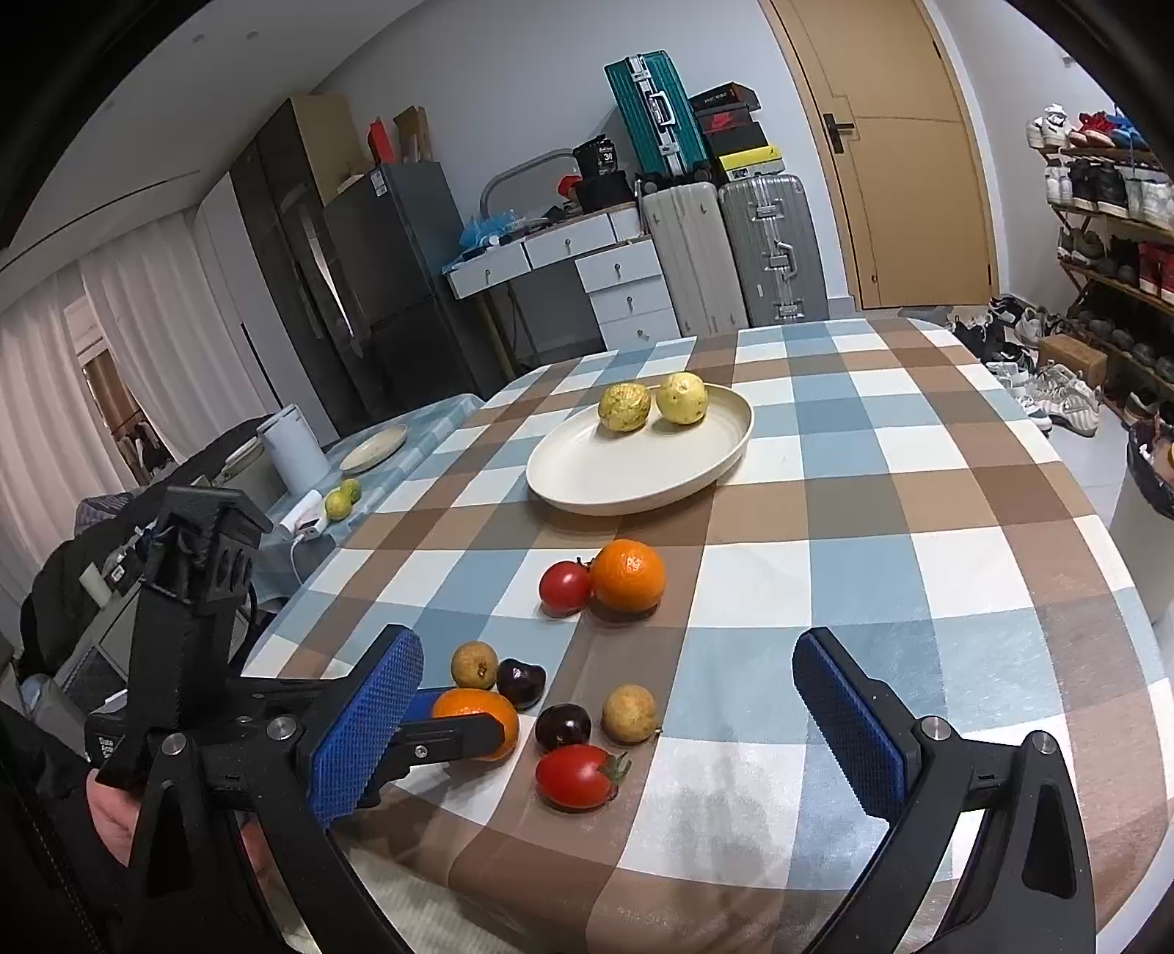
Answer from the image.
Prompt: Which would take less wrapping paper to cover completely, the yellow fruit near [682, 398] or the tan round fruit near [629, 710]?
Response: the tan round fruit

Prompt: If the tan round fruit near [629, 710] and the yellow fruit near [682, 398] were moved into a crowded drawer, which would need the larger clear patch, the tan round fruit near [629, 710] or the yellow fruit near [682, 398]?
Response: the yellow fruit

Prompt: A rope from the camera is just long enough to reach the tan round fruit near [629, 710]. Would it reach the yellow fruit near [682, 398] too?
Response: no

